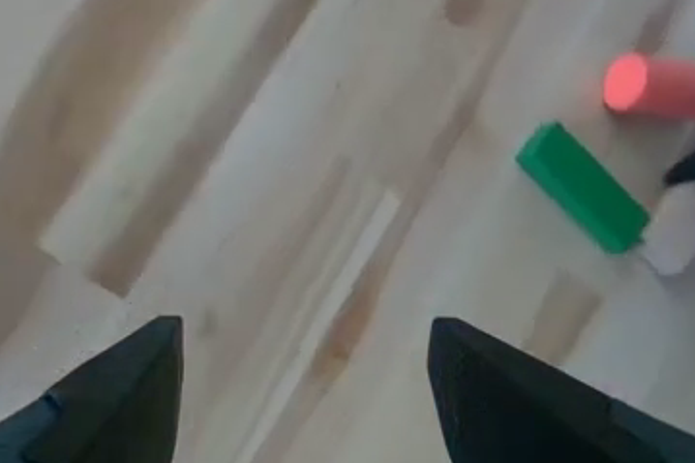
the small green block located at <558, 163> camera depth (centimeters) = 32.1
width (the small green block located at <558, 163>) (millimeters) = 29
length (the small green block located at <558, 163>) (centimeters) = 8.0
